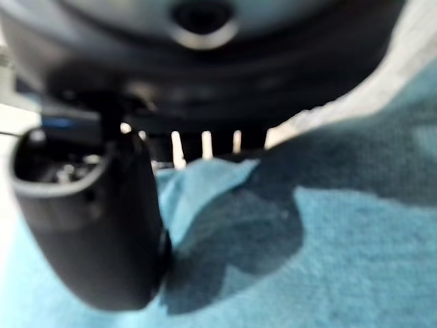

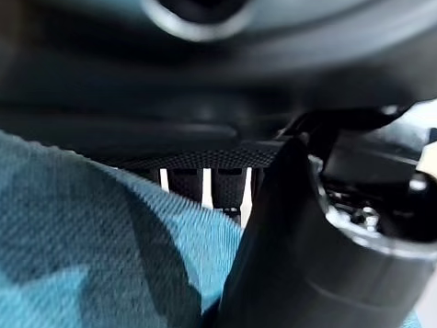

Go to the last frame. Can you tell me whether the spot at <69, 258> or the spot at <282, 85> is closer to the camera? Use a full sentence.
Between the spot at <69, 258> and the spot at <282, 85>, the one more in the foreground is the spot at <282, 85>.
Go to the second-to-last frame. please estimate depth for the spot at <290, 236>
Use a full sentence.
The distance from the camera to the spot at <290, 236> is 8.4 cm.
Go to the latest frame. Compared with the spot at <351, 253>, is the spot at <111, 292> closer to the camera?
no
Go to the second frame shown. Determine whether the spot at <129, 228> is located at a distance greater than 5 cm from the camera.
yes
